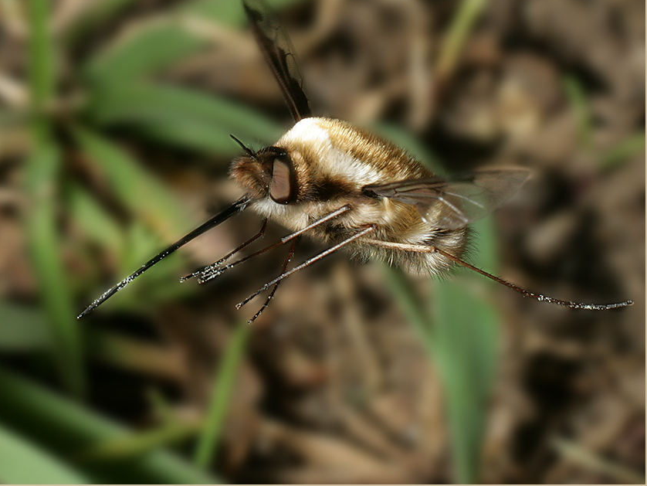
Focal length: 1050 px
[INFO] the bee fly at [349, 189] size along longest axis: 0.7 in
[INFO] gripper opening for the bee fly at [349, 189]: 0.4 in
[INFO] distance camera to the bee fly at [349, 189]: 1.7 in
